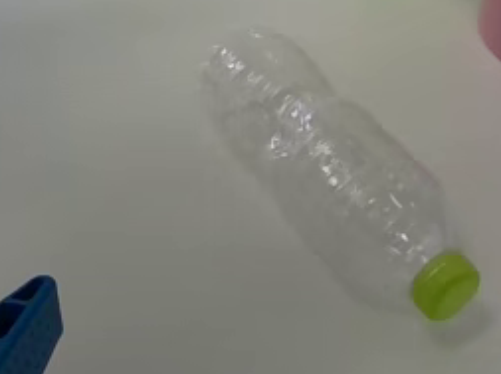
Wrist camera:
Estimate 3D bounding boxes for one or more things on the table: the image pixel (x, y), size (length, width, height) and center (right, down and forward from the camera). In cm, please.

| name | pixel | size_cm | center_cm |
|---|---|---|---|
| clear plastic bottle | [353, 192] | [21.7, 5.2, 5.6] | [4.2, -1.1, 41.9] |

